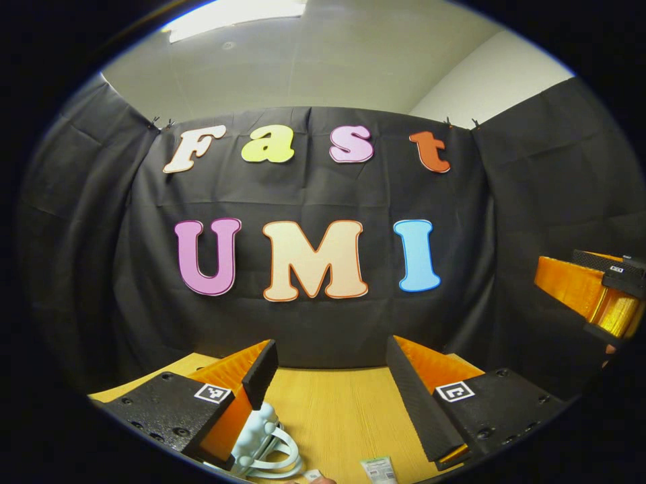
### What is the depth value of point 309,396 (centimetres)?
44.8

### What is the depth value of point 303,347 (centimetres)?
63.9

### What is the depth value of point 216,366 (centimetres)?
9.2

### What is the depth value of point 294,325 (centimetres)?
65.0

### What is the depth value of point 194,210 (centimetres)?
71.0

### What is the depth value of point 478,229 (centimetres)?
71.8

